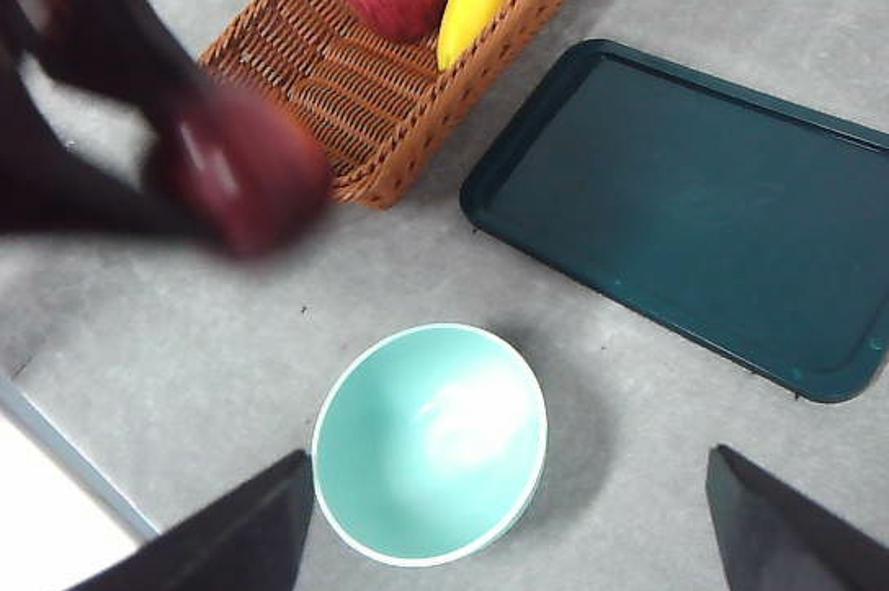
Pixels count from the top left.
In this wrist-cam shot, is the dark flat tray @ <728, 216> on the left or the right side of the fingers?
Right

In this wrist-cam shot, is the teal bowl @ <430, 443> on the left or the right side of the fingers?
Left

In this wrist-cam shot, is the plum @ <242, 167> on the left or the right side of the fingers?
Left

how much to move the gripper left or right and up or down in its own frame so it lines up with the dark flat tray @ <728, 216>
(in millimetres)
Right: 127 mm, down: 41 mm

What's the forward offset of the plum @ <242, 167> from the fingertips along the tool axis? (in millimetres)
119 mm

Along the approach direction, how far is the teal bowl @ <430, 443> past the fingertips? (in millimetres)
250 mm

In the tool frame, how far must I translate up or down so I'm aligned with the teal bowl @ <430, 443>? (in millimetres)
Down: 154 mm

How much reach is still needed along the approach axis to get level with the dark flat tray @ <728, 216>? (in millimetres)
313 mm

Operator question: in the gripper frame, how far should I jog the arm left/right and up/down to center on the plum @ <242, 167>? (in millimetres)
Left: 82 mm, up: 27 mm

